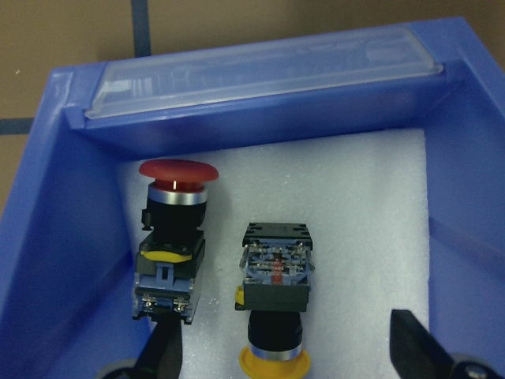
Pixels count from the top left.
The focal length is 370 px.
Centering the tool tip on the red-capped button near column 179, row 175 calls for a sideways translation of 4.8 cm left.
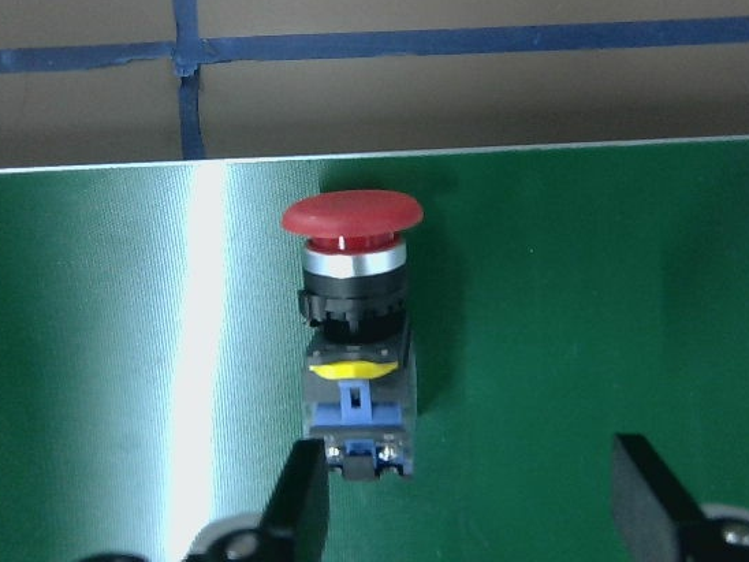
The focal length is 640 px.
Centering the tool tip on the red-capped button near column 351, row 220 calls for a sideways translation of 3.0 cm left.
